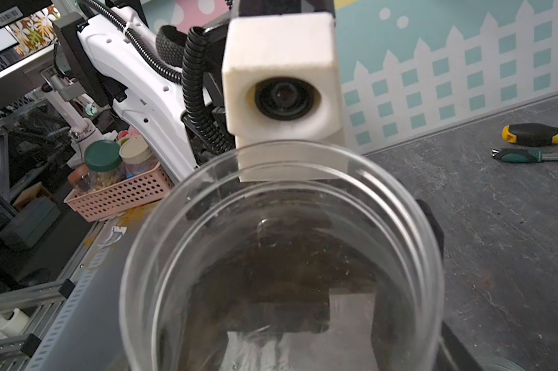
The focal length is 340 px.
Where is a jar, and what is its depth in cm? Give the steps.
Location: (106, 168)
Edge pixels: (98, 140), (110, 185)
Apparent span = √((110 - 98)² + (185 - 140)²) = 47 px
Real span ≈ 10.6 cm
Distance from the camera = focal length · real span / apparent span = 340 · 10.6 / 47 = 76.7 cm
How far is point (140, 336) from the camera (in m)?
0.07
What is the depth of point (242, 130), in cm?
10.5
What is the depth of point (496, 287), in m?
0.40
